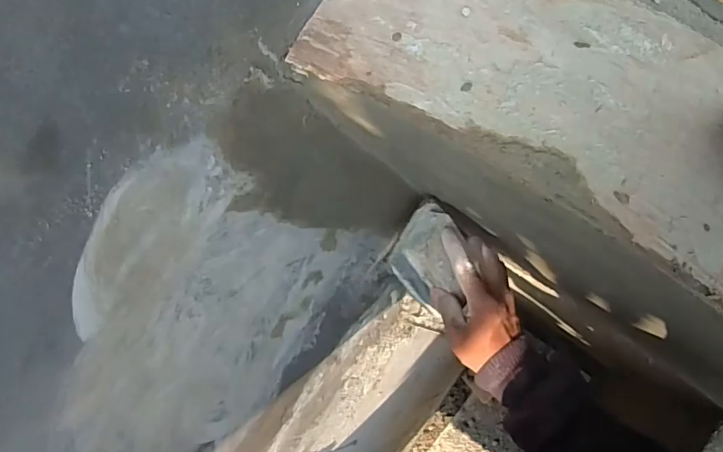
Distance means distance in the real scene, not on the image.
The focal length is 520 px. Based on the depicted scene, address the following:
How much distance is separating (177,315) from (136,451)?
13.2cm

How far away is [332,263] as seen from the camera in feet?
1.525

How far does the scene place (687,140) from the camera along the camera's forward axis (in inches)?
7.48

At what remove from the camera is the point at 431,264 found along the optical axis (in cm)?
47.9

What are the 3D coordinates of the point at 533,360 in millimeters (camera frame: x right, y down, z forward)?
(156, 117, 431)

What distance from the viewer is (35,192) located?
0.183m

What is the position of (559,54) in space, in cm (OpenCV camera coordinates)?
(9.4, -8.0, 22.0)

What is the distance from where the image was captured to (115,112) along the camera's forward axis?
201 millimetres

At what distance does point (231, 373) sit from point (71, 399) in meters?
0.166

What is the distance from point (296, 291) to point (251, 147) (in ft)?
0.560

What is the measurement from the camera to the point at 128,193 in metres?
0.229

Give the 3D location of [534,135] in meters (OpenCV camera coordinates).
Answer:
(0.077, -0.040, 0.217)

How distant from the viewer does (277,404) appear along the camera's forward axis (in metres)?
0.527

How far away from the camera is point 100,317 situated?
0.817ft

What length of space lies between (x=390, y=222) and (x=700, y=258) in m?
0.359

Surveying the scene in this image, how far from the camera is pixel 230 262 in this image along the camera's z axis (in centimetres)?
33.2

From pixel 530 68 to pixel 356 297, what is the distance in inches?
14.67
